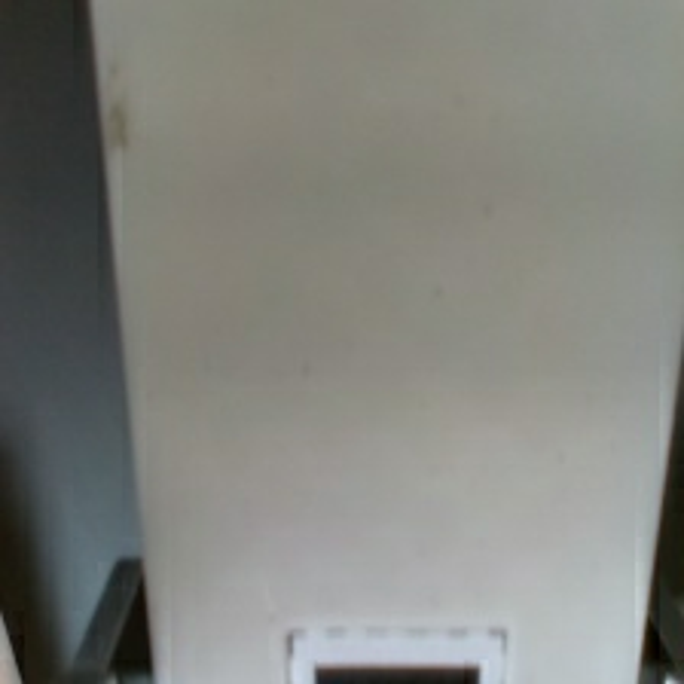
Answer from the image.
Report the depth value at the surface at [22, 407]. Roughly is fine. The camera depth at the surface at [22, 407] is 16 cm.
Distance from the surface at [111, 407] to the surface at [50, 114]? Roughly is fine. A straight line from the surface at [50, 114] to the surface at [111, 407] would be 6 cm long.
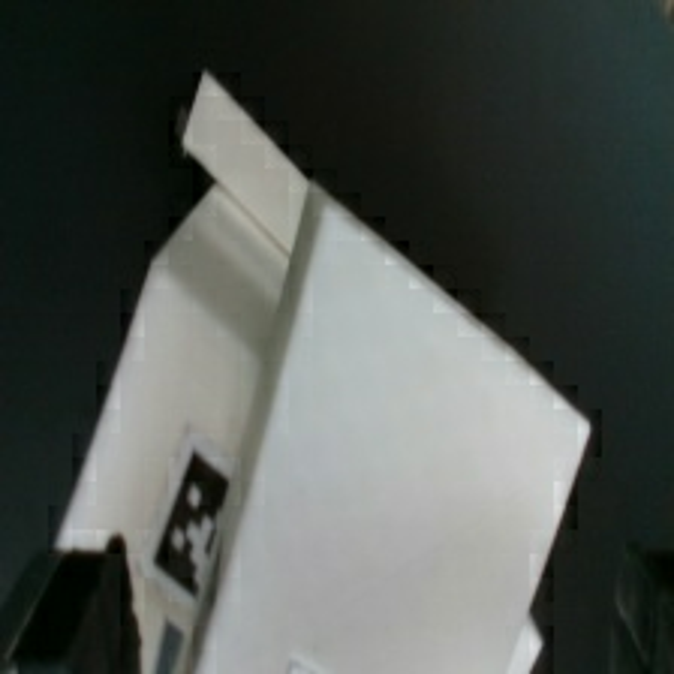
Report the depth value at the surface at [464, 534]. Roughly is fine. The camera depth at the surface at [464, 534] is 9 cm.
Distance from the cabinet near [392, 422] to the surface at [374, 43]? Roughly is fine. A straight line from the surface at [374, 43] to the cabinet near [392, 422] would be 18 cm long.
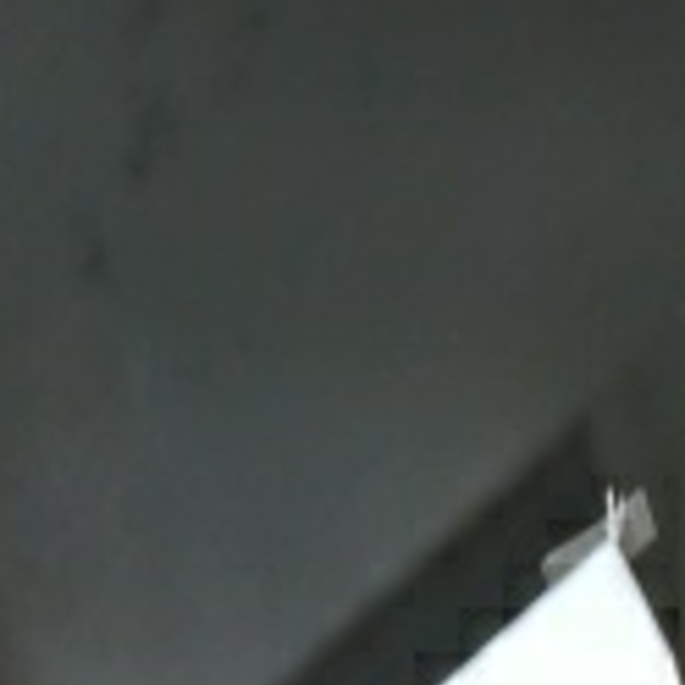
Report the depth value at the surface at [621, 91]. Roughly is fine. The camera depth at the surface at [621, 91] is 18 cm.
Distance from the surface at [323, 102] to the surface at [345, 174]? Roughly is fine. A straight line from the surface at [345, 174] to the surface at [323, 102] would be 1 cm long.
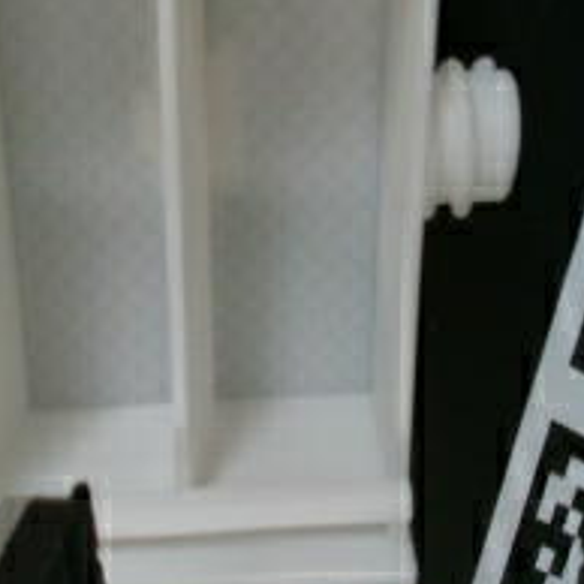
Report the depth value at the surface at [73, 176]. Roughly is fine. The camera depth at the surface at [73, 176] is 17 cm.
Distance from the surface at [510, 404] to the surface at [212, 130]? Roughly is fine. A straight line from the surface at [212, 130] to the surface at [510, 404] would be 13 cm long.
